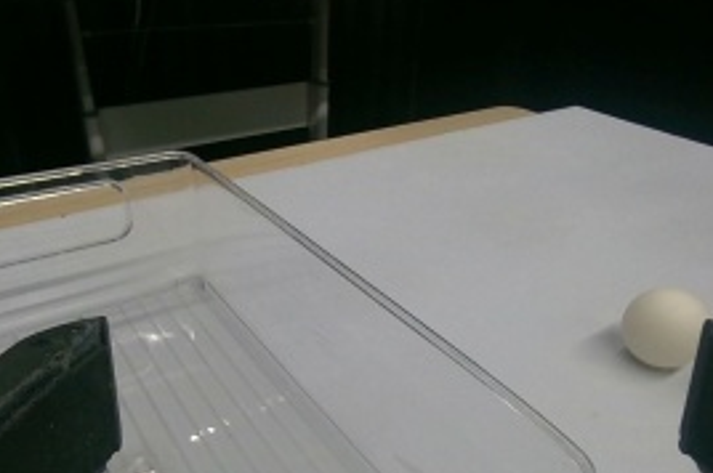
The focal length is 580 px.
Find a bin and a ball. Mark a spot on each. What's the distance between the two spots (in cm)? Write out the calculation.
Bin: pixel (184, 421), depth ≈ 25.4 cm
Ball: pixel (663, 328), depth ≈ 27.6 cm
Gap in the image plane ≈ 22.7 cm
Depth gap = 27.6 - 25.4 = 2.2 cm
Total distance = sqrt(gap in the image plane^2 + depth gap^2) = sqrt(22.7^2 + 2.2^2) = 22.8 cm
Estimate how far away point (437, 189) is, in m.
0.480
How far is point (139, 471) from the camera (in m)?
0.231
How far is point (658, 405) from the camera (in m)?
0.277
